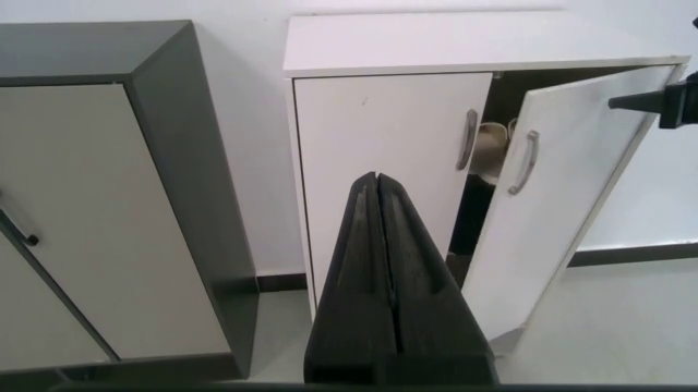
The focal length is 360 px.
Operator: Estimate the true distance between the spot at 501,22 and the door handle @ 531,163. I need it in inches. A rough figure will do. Just the number.
Robot: 11
Operator: What distance separates the spot at 572,98 from the camera? I need it in inches. A rough figure will do. Just the number.
Robot: 17
